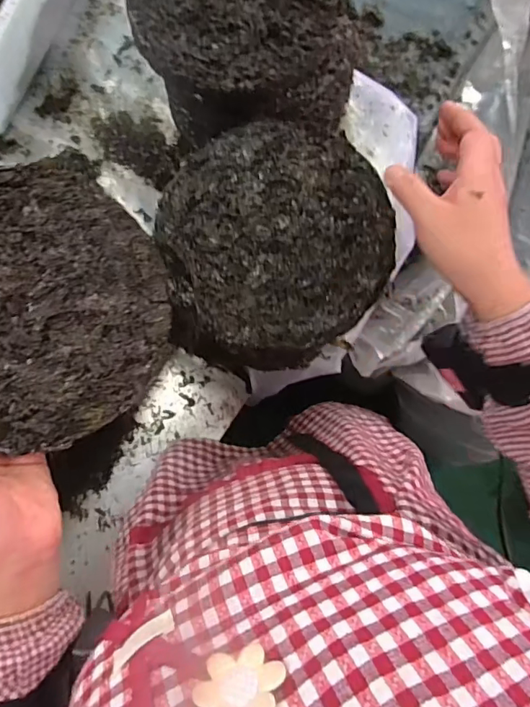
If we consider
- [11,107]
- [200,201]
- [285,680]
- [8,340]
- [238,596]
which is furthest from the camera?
[11,107]

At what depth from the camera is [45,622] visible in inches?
12.34

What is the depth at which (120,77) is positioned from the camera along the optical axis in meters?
0.579

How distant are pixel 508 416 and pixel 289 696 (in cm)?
24.8

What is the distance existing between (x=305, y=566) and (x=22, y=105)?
0.617 meters

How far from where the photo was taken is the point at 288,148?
0.427 metres

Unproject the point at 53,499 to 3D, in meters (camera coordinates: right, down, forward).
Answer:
(-0.144, 0.095, 0.332)

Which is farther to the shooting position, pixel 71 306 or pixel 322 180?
pixel 322 180

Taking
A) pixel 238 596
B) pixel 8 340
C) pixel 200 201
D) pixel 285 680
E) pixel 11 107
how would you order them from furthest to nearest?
pixel 11 107
pixel 200 201
pixel 8 340
pixel 238 596
pixel 285 680

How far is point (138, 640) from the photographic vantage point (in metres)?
0.284

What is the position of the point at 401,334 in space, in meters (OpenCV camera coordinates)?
(0.162, -0.030, 0.634)

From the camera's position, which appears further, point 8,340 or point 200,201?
point 200,201

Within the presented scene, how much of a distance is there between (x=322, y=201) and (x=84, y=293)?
21.6 centimetres

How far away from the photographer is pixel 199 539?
0.418 m

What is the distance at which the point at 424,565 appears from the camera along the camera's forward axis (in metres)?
0.291

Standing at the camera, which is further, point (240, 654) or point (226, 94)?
point (226, 94)

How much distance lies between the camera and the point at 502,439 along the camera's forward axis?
41.0 centimetres

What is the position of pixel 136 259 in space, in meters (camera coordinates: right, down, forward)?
(-0.098, -0.073, 0.358)

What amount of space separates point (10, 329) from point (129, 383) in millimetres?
89

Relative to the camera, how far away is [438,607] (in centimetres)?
26.4

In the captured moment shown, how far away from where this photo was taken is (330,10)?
442mm

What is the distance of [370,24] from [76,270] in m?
0.613
